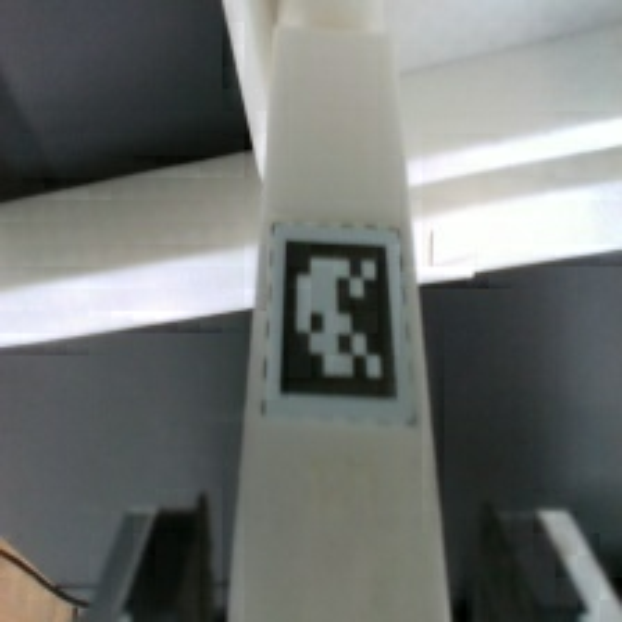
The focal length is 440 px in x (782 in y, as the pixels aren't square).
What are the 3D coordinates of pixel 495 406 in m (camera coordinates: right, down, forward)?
(0.108, 0.034, 0.263)

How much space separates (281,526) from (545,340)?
0.698 ft

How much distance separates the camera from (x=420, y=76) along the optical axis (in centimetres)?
15.7

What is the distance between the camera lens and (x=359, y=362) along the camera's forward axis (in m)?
0.08

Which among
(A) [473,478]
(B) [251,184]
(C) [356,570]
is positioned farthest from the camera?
(A) [473,478]

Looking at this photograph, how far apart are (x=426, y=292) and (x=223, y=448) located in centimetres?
15.1

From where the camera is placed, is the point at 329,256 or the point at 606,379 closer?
the point at 329,256

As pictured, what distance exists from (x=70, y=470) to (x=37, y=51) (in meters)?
0.21

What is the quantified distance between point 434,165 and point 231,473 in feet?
0.70

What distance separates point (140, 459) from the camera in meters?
0.30

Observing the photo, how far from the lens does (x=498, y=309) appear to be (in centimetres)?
22.1

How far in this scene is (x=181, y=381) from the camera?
0.843ft

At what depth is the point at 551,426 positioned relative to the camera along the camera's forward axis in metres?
0.27

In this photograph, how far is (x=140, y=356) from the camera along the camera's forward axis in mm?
247

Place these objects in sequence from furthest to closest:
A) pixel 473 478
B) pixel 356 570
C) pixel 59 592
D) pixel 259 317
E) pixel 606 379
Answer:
pixel 59 592
pixel 473 478
pixel 606 379
pixel 259 317
pixel 356 570

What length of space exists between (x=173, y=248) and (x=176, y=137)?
27 mm

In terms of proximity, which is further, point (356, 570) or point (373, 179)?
point (373, 179)

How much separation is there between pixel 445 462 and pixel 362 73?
222 mm

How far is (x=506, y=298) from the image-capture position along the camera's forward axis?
0.22 metres

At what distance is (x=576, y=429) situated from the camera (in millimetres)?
274

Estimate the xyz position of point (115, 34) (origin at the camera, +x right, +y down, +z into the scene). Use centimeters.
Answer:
(-7.0, -5.4, 15.4)

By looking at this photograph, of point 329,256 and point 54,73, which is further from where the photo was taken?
point 54,73

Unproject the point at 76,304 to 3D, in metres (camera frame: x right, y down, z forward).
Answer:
(-0.095, 0.000, 0.175)
